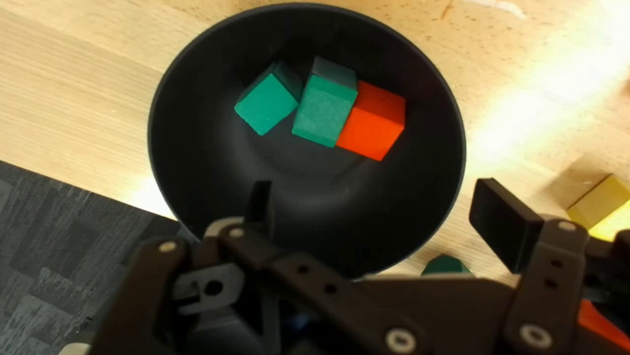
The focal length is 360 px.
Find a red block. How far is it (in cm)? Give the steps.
Position in the image: (373, 127)
Opposite edges: (363, 155), (386, 90)
Size in pixels = sqrt((386 - 363)^2 + (155 - 90)^2) = 69 px
Real size ≈ 4.2 cm
Depth = focal length * real size / size in pixels = 360 * 4.2 / 69 = 21.9 cm
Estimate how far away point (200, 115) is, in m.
0.223
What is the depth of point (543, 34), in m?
0.216
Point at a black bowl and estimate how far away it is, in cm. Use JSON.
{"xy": [300, 183], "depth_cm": 26.8}
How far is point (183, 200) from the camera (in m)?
0.226
